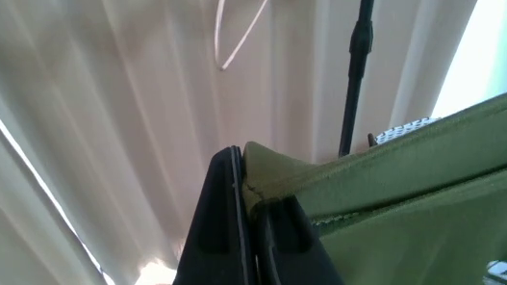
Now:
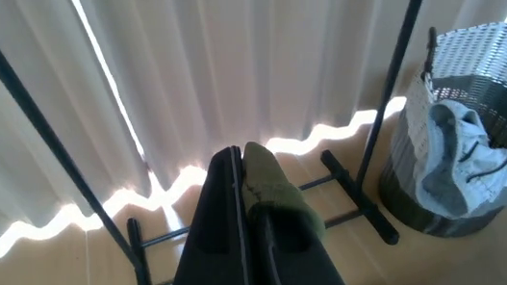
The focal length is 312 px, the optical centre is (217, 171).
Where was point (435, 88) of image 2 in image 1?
hidden
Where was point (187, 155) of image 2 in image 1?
[145, 254]
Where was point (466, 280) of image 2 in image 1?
out of view
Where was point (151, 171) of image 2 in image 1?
[108, 278]
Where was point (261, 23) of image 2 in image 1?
[206, 129]
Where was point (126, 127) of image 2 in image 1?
[75, 241]
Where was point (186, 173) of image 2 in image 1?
[147, 272]
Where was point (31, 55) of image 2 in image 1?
out of view
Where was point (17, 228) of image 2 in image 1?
out of view
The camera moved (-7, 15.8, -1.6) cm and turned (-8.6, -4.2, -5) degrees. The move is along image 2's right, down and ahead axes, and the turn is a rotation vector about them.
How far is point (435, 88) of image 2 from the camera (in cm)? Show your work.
In image 1: hidden, so can't triangulate
Depth ≈ 89.4 cm
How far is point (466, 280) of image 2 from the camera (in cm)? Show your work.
In image 1: out of view, so can't triangulate
Depth ≈ 83.6 cm
